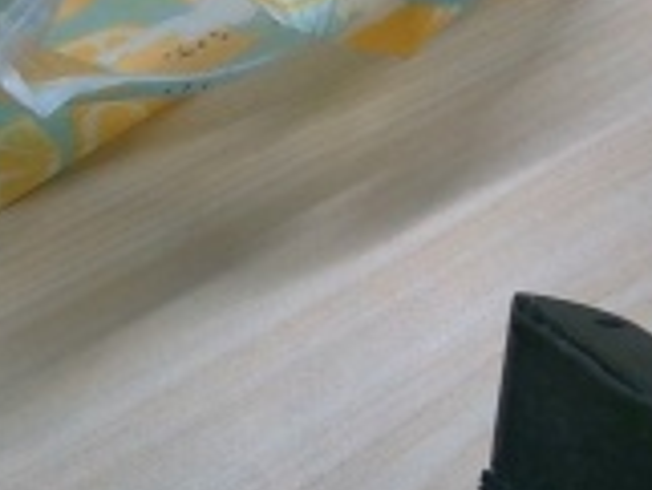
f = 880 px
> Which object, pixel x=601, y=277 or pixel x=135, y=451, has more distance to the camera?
In terms of distance to the camera, between pixel x=601, y=277 and pixel x=135, y=451 the larger belongs to pixel x=601, y=277.
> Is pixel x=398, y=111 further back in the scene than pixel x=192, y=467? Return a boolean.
true
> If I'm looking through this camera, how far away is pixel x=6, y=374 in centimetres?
Along the camera's viewing axis, pixel x=6, y=374 is 15.1 cm out.
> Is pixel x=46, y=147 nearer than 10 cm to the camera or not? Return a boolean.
false
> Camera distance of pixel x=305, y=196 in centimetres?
The image puts pixel x=305, y=196 at a depth of 18.7 cm.
